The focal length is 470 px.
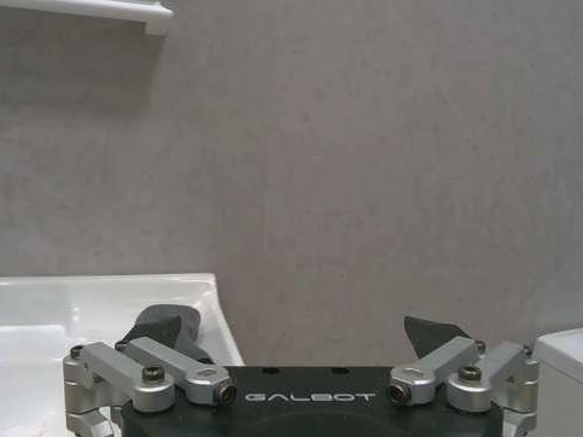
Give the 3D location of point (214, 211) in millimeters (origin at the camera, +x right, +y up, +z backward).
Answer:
(-123, 11, -739)

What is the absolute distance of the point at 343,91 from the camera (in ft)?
2.490

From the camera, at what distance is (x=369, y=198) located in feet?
2.677

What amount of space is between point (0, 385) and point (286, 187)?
0.484 meters

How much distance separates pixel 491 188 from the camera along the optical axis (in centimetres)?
88.3

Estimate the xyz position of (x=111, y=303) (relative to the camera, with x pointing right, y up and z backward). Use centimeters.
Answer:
(-26.7, -12.6, -68.4)

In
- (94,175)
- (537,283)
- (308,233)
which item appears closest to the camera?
(94,175)

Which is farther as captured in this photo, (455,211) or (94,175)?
(455,211)

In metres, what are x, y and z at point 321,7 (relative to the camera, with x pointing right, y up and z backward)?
(0.046, 0.324, -0.719)

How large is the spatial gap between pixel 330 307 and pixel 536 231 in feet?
1.432

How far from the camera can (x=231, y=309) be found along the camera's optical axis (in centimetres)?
78.9

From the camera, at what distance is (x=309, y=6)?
713 millimetres

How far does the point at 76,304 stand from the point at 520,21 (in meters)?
0.861

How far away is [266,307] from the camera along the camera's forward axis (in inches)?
31.71

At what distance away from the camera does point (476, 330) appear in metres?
0.944

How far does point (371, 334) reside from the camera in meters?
0.878

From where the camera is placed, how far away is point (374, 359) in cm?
89.7

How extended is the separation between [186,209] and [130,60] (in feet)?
0.757

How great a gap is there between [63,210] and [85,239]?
53 mm

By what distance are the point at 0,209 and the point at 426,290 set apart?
724 mm

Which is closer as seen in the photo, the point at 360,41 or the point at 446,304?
the point at 360,41

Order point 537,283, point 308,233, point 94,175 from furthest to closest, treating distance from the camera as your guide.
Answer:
1. point 537,283
2. point 308,233
3. point 94,175
